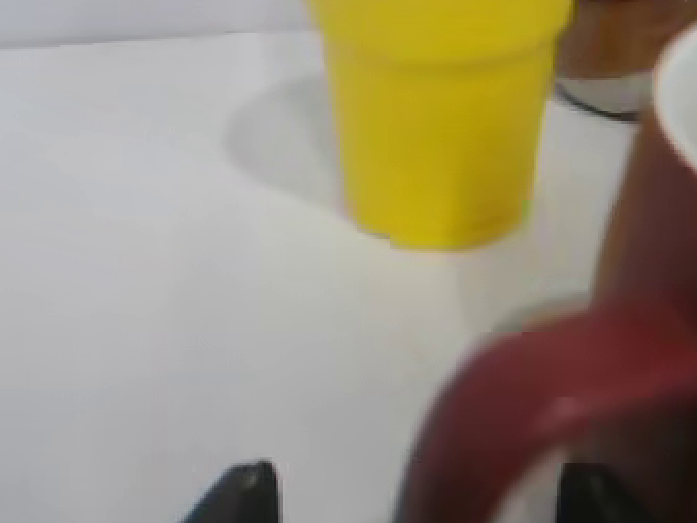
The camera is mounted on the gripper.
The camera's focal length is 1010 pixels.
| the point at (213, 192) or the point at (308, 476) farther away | The point at (213, 192) |
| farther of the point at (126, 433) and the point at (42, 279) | The point at (42, 279) |
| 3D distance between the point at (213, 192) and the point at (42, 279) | 2.0 in |
